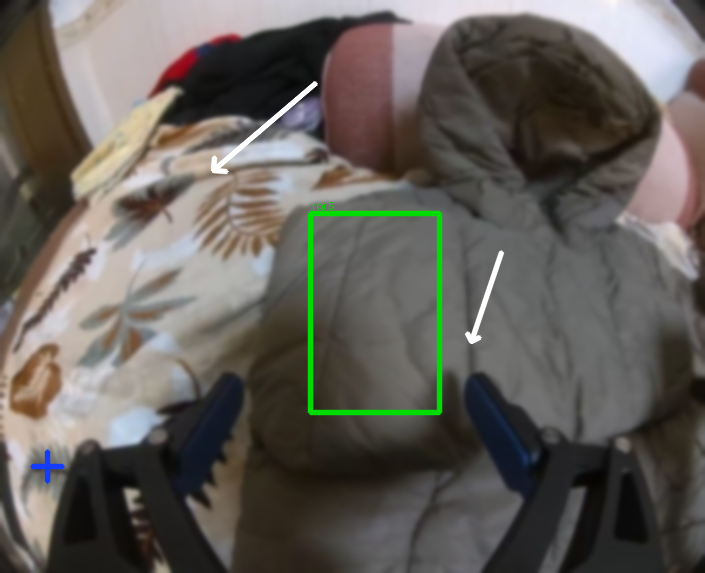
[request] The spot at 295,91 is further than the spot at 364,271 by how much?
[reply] Roughly 21.7 centimeters.
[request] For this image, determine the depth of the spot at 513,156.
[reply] Roughly 26.8 centimeters.
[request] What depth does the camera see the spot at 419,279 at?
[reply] Roughly 16.7 centimeters.
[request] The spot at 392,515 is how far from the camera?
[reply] Roughly 11.5 centimeters.
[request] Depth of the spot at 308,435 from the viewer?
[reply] Roughly 12.8 centimeters.
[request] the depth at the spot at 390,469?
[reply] Roughly 12.2 centimeters.
